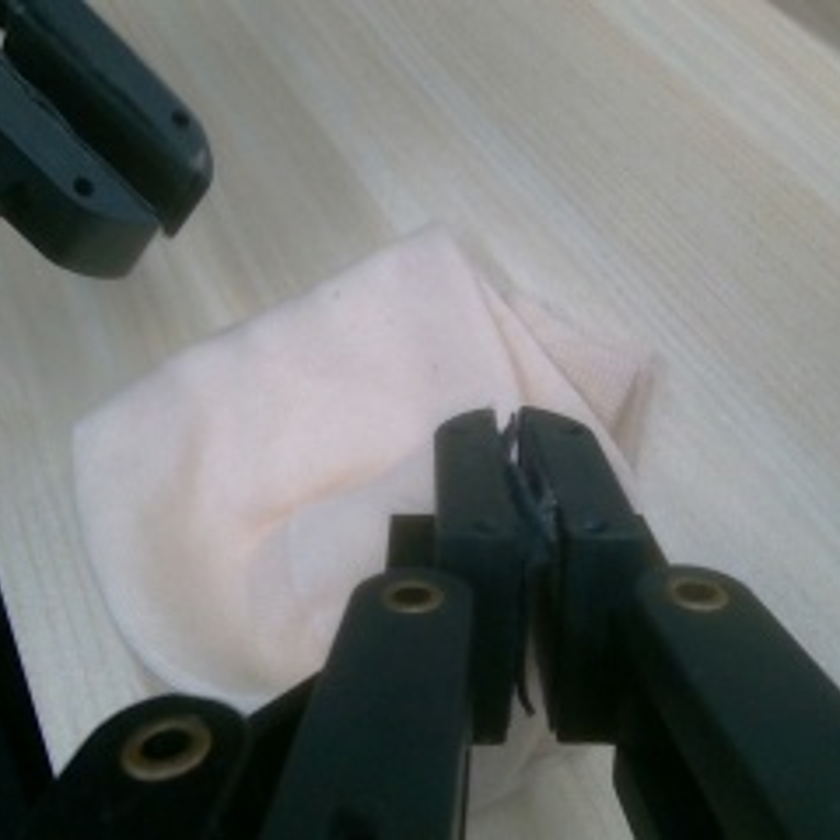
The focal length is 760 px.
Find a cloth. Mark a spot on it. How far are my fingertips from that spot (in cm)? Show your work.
Where the fingertips would meet: pixel (496, 464), depth ≈ 11.2 cm
Cloth: pixel (253, 460), depth ≈ 14.0 cm
Ahead = object depth - fingertip depth = 14.0 - 11.2 = 2.8 cm
Right of the fingertips ≈ -4.2 cm
Down from the fingertips ≈ 0.1 cm
Straight-line distance = sqrt(ahead^2 + right^2 + down^2) = sqrt(2.8^2 + (-4.2)^2 + 0.1^2) = 5.0 cm
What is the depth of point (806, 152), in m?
0.172
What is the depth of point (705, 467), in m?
0.144
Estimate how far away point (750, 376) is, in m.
0.151
